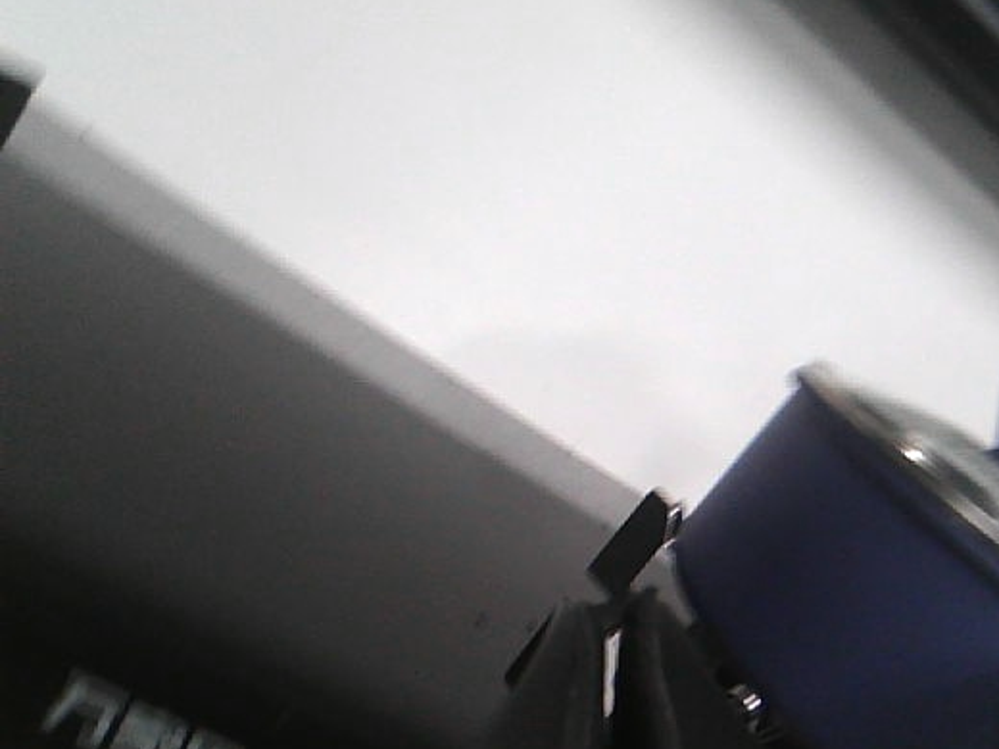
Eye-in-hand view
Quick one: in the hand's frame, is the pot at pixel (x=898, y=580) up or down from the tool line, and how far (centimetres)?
It's 8.3 cm down.
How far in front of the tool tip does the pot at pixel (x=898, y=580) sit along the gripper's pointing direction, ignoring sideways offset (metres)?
About 0.156 m.
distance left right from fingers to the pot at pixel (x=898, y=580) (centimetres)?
Best guess: 9.0 cm right.
